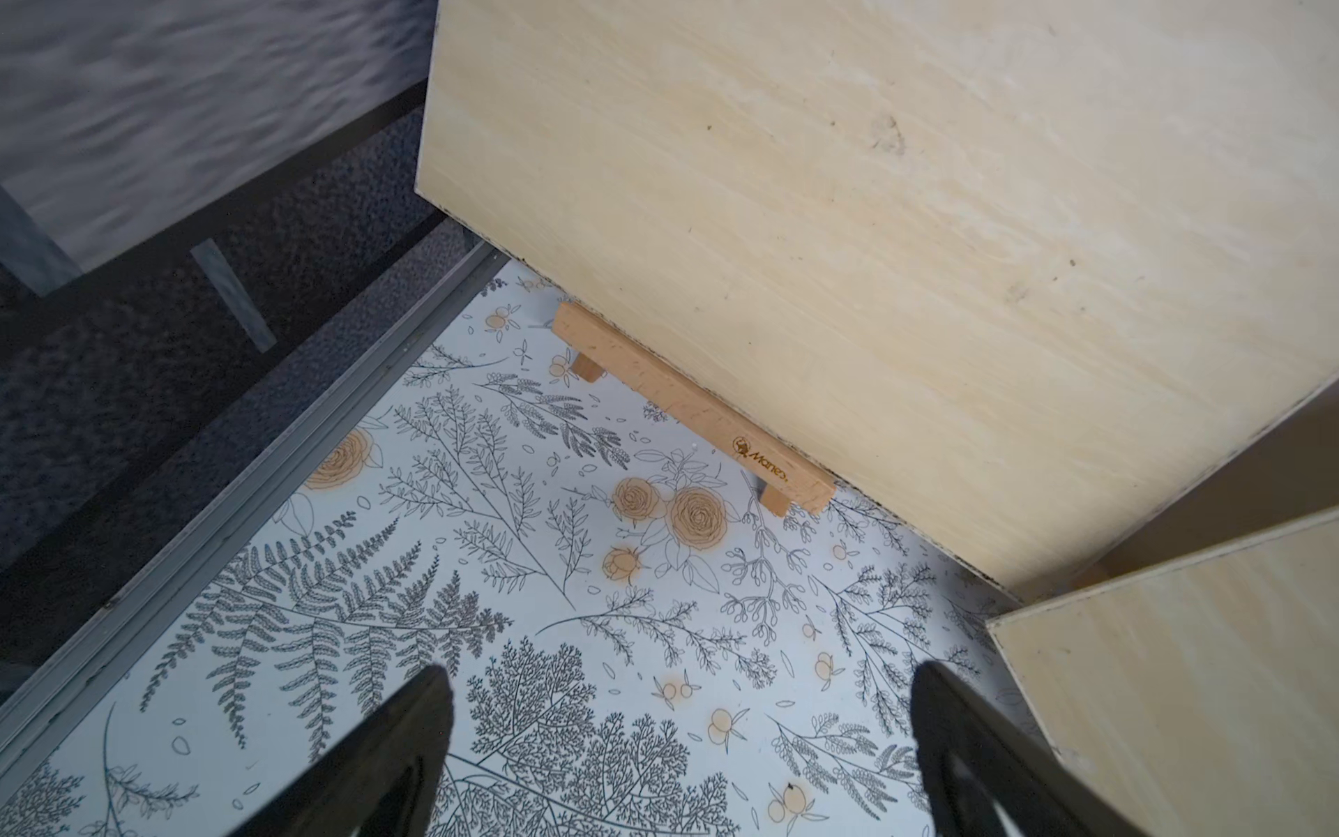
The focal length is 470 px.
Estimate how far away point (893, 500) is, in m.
0.27
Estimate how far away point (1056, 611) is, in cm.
22.9
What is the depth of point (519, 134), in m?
0.27
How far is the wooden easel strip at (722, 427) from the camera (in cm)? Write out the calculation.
Real size ≈ 18.9 cm
Opposite edges: (556, 314), (829, 499)
Size in the image = sqrt((829 - 556)^2 + (499 - 314)^2) = 330 px
Distance from the camera = focal length * real size / size in the image = 470 * 18.9 / 330 = 26.9 cm
